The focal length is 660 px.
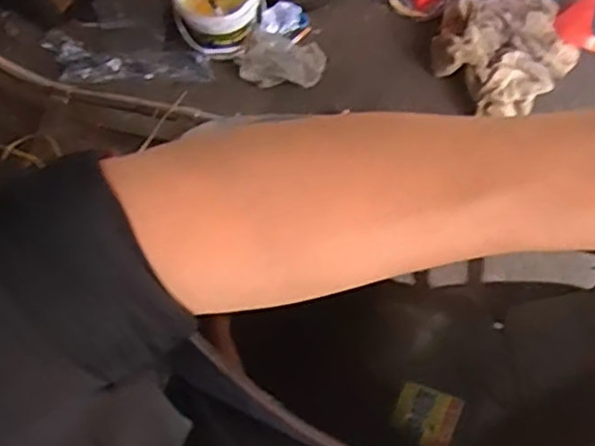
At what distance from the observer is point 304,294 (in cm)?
29.7

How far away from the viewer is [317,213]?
0.852ft

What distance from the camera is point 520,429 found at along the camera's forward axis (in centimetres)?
63.5

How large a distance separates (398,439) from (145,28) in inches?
39.03

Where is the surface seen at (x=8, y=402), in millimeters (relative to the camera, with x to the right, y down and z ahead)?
(-95, 60, 235)

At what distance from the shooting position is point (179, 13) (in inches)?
51.53

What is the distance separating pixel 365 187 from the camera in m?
0.256

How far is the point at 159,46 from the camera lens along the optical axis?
1421 millimetres

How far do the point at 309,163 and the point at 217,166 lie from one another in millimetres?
38

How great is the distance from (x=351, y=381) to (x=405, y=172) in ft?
2.202

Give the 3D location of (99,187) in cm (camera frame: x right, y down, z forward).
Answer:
(-7.6, -1.4, 26.7)

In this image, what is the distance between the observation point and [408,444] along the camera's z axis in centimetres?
80.6

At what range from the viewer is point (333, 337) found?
89.4 centimetres

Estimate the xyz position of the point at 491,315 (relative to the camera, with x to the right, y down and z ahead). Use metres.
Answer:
(0.247, 0.115, 0.817)

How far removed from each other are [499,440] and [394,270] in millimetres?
451

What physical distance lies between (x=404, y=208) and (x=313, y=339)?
667 mm

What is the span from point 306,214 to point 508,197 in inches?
3.08

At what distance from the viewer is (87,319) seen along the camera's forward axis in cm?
25.0
